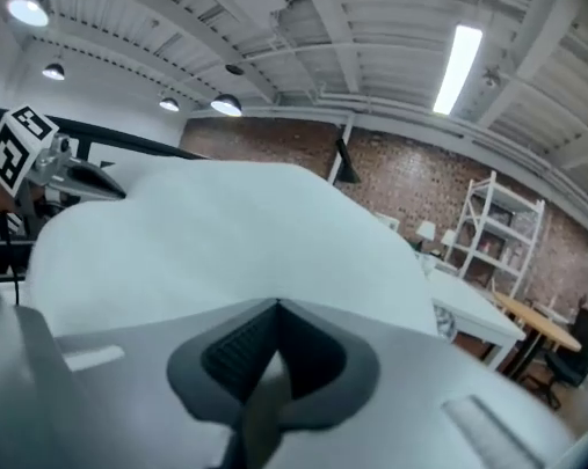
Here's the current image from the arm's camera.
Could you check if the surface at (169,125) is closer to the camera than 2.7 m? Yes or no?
no

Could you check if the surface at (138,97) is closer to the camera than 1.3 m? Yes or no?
no

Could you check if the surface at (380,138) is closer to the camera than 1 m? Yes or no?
no

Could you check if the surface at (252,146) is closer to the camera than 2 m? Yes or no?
no

